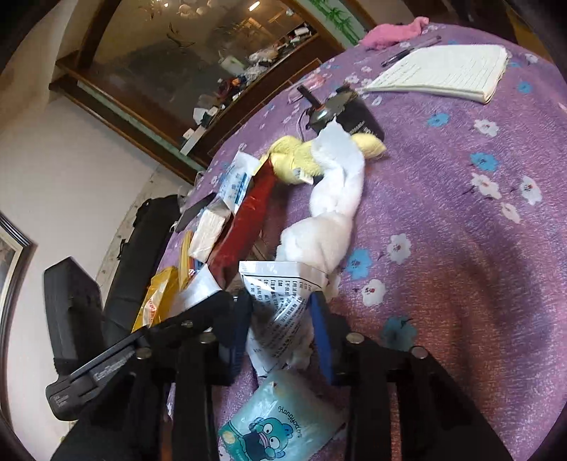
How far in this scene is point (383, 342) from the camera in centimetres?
9.8

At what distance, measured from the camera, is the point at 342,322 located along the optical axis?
89 millimetres

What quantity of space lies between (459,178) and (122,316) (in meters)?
1.407

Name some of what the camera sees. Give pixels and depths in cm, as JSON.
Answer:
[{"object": "printed sachet", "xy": [280, 301], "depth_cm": 11.7}]

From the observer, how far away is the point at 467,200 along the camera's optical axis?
0.094 meters

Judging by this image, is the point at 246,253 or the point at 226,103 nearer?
the point at 246,253

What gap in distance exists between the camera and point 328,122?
16.3cm

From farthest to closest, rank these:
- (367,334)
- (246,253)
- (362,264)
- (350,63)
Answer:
(350,63) → (246,253) → (362,264) → (367,334)

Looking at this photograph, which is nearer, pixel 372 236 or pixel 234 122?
pixel 372 236

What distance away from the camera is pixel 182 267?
9.10 inches

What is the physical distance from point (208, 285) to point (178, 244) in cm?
35.2

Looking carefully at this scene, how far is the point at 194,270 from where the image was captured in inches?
8.32

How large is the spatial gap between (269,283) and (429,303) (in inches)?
3.46

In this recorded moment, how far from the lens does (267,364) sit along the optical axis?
120 mm

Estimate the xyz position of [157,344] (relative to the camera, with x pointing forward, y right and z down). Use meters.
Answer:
(0.087, -0.061, 0.051)

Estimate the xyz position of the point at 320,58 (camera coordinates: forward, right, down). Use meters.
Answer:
(0.798, 0.197, -0.908)

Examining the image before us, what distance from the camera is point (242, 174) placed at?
19.6cm

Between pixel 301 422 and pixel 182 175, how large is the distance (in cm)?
182.2
